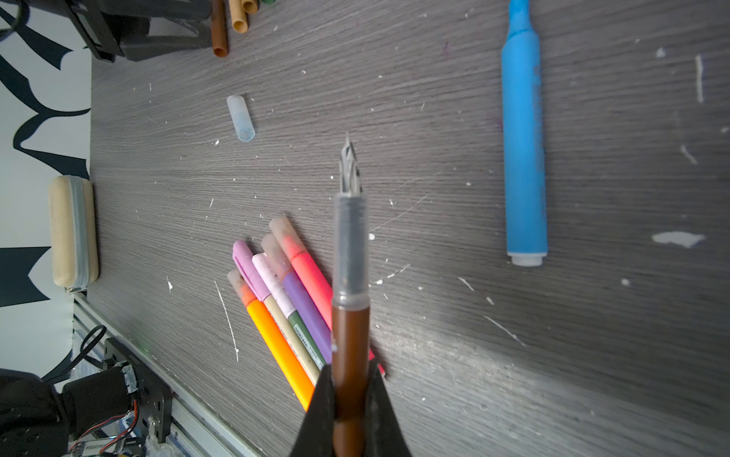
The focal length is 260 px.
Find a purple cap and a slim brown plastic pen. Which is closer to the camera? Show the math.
Purple cap: at (242, 253), depth ≈ 22.3 cm
Slim brown plastic pen: at (343, 353), depth ≈ 7.1 cm
Comparison: 7.1 < 22.3
Answer: slim brown plastic pen
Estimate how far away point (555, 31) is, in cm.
11.9
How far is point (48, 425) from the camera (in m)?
0.268
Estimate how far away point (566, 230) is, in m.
0.117
